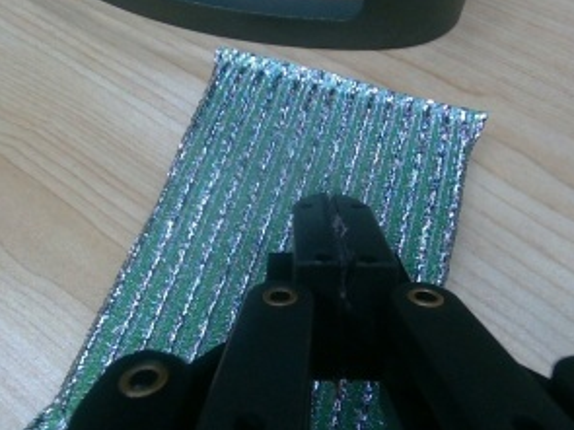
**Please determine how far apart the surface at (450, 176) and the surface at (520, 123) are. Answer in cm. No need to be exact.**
That's roughly 4 cm.

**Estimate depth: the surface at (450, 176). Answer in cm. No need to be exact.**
Around 14 cm.

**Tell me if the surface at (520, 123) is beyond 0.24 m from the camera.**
No

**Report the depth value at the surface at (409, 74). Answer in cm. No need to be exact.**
Roughly 16 cm from the viewpoint.

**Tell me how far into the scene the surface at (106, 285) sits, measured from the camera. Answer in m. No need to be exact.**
Its depth is about 0.13 m.

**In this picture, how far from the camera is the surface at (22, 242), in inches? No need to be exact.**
The camera is 5 in from the surface at (22, 242).

